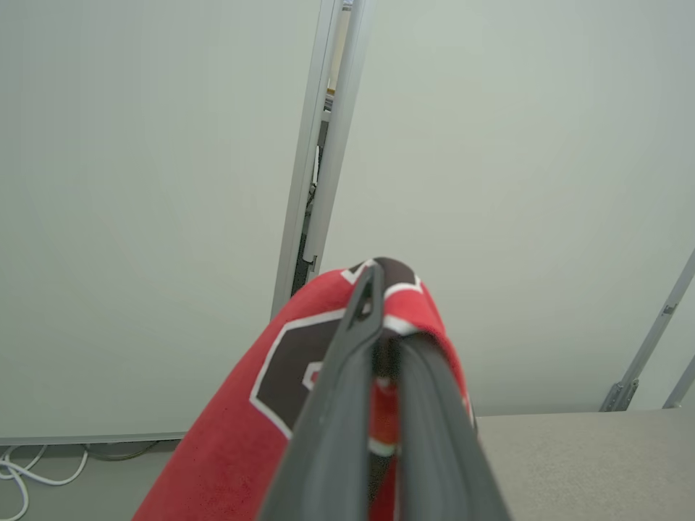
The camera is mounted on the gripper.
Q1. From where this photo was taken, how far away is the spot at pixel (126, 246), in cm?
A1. 59.1

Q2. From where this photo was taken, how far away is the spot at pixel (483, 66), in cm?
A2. 57.0

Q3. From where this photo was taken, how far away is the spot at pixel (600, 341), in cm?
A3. 92.8

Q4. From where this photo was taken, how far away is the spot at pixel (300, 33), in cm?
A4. 51.9

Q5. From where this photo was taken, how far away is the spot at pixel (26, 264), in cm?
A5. 56.9

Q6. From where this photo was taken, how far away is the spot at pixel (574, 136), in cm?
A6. 65.2

